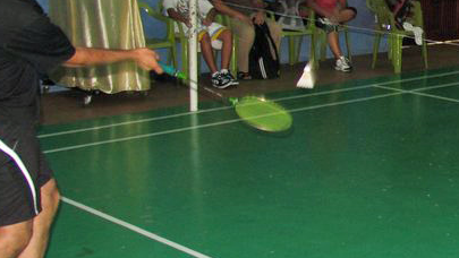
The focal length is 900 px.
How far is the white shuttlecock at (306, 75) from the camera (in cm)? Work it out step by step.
Opposite edges: (312, 61), (300, 88)
Physical size ≈ 30.6 cm
Size in the image = √((312 − 300)² + (88 − 61)²) = 30 px
Distance = focal length × physical size / size in the image = 900 × 30.6 / 30 = 918.0 cm
